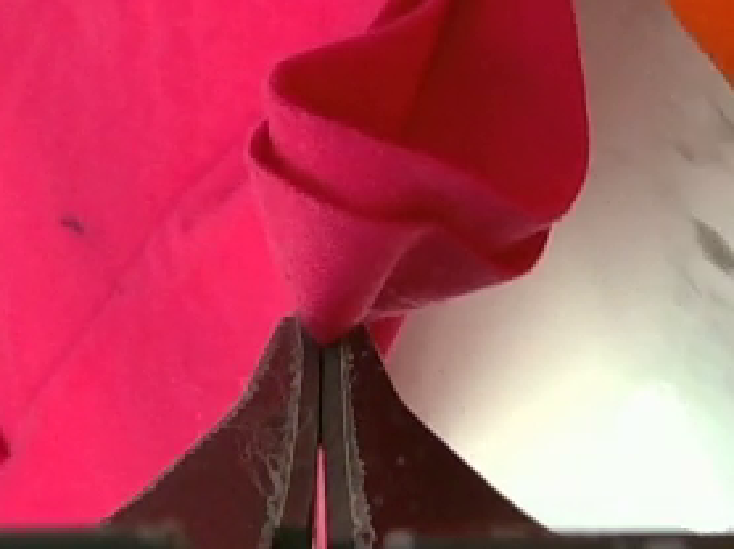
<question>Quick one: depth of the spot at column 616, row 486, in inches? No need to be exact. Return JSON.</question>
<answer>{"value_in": 9}</answer>
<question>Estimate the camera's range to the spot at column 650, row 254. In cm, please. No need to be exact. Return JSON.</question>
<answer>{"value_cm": 20}</answer>
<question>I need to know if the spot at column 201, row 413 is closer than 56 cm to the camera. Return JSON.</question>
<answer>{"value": true}</answer>
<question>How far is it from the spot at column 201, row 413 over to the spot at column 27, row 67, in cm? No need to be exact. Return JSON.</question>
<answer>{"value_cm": 15}</answer>
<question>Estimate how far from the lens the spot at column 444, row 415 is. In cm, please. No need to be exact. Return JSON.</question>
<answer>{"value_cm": 26}</answer>
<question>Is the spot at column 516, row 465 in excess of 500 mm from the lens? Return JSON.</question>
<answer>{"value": false}</answer>
